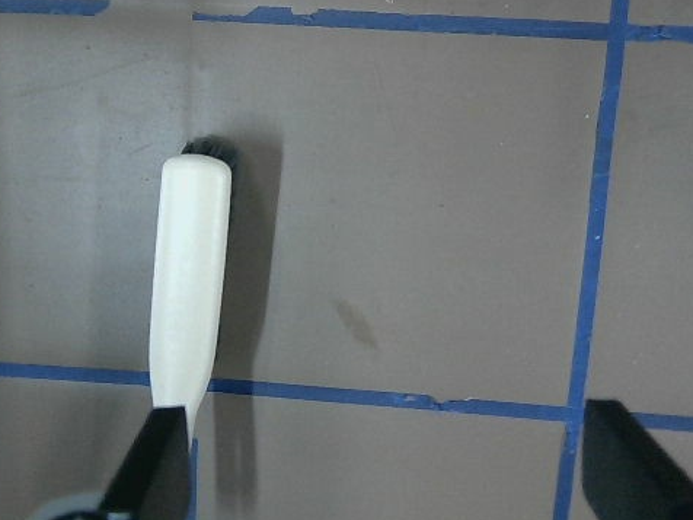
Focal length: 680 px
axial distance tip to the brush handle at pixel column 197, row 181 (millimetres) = 207
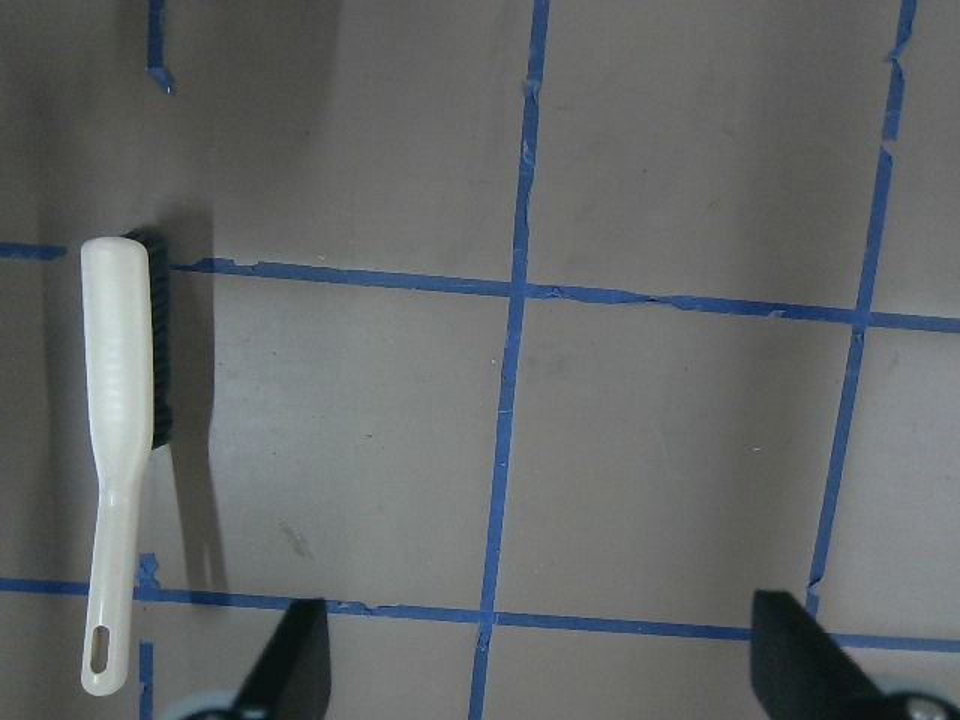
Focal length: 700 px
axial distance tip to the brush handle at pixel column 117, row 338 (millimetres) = 261
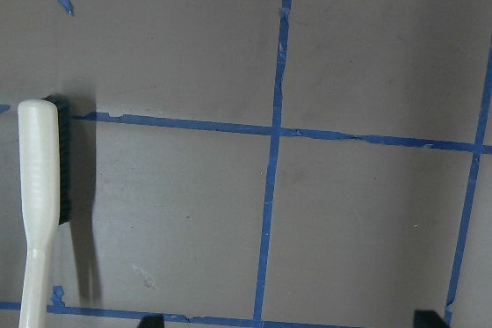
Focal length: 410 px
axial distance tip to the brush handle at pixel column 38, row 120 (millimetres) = 259
